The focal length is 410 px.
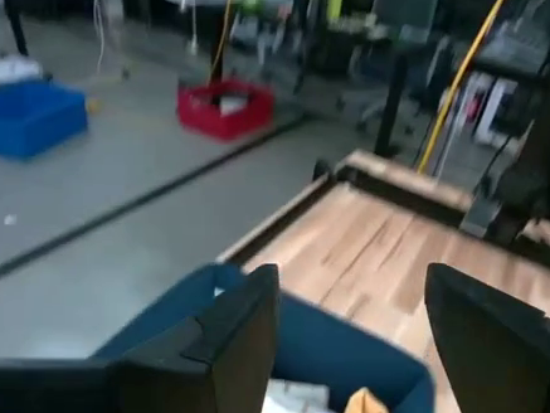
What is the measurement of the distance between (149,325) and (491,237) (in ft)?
2.324

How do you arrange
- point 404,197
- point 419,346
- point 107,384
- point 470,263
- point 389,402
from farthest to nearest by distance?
point 404,197 → point 470,263 → point 419,346 → point 389,402 → point 107,384

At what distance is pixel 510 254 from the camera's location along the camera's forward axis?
783 millimetres

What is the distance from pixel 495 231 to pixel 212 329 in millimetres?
889

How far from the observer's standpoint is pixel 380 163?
1038 millimetres

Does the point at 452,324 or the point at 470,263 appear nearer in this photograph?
the point at 452,324

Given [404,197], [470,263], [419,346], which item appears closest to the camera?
[419,346]

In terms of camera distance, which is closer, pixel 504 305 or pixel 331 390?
pixel 504 305

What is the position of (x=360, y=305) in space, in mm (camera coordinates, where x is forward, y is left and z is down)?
(599, -129, 148)

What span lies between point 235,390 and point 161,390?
0.025m

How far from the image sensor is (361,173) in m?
0.994

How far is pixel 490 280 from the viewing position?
28.19 inches

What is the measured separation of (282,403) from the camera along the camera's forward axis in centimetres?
44.4

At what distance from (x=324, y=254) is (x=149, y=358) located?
2.088 ft

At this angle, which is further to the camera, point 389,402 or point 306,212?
point 306,212

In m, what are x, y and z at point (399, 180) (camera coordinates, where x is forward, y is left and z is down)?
(0.972, -0.304, -0.063)

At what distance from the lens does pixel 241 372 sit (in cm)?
6.6

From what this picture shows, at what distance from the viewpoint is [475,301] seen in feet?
0.253

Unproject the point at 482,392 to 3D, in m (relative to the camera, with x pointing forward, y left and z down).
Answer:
(0.073, -0.039, 0.035)

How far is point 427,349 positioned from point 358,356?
0.541ft

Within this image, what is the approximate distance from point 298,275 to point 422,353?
0.706 feet

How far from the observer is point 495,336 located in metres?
0.068

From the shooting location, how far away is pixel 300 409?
1.430 ft
